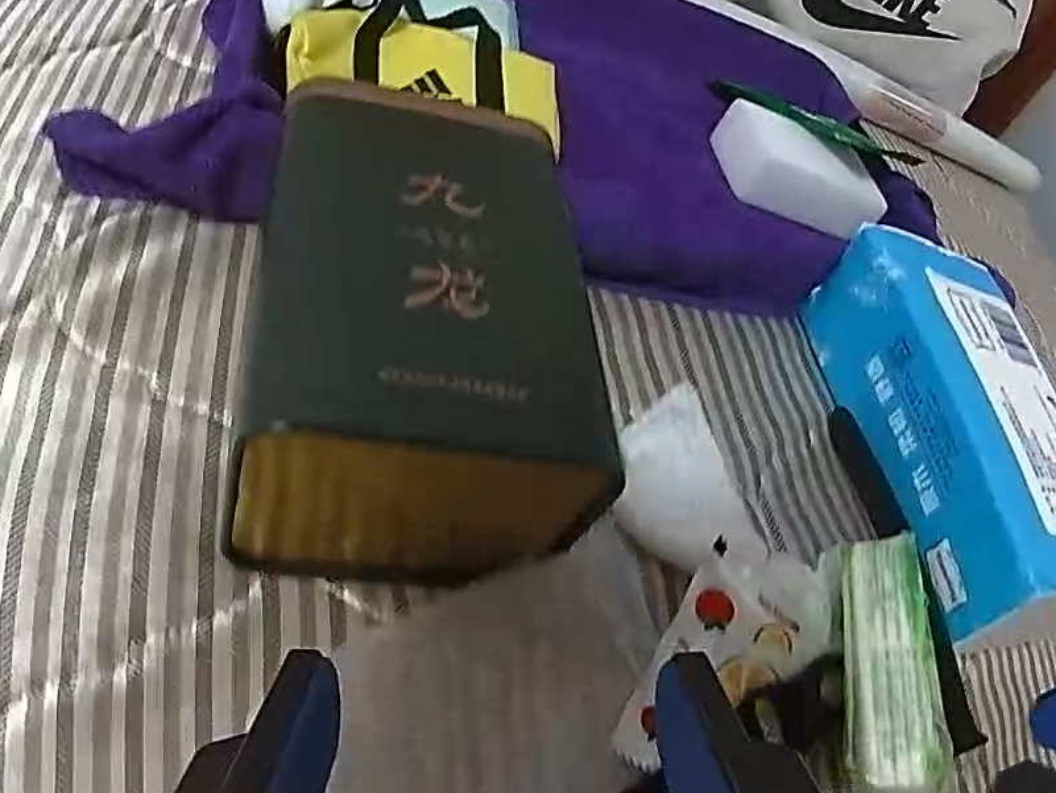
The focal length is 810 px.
The real-world width of the dark green book is close to 74 mm.
The purple towel sits 265 mm from the camera.
Measured in 3D, the distance from the purple towel near (659, 224) to the dark green book near (426, 421) is 152 mm.
